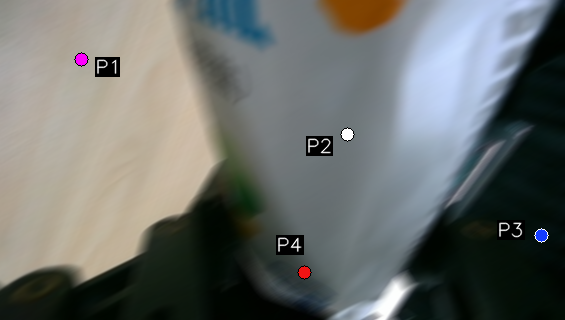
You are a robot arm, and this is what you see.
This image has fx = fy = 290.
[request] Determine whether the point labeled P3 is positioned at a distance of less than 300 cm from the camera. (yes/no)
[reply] Yes
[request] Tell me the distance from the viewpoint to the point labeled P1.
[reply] 15.6 cm
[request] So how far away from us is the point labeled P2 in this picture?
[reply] 4.8 cm
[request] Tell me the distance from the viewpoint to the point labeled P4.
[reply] 7.5 cm
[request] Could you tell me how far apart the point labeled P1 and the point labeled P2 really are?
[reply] 16.9 cm
